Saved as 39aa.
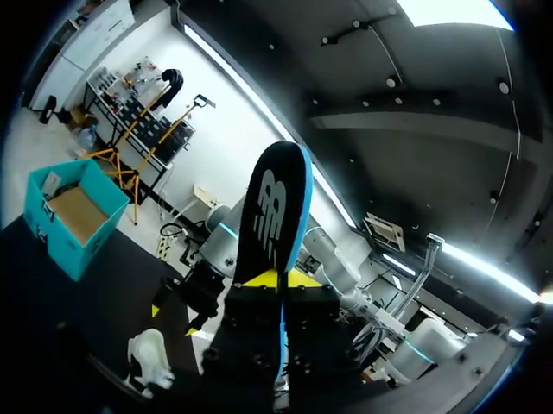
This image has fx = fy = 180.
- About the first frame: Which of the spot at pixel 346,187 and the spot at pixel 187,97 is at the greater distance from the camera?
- The spot at pixel 346,187
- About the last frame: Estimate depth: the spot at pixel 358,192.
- 4.55m
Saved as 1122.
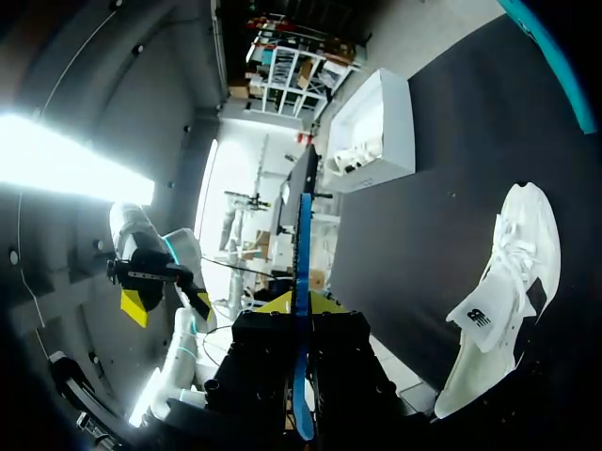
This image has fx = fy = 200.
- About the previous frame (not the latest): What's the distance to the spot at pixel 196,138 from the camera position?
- 2.84m
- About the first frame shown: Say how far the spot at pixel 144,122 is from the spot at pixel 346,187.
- 4.45m
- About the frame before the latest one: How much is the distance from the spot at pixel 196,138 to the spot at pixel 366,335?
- 3.41m
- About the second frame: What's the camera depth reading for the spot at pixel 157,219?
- 3.51m
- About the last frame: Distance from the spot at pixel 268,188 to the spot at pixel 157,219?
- 2.63m
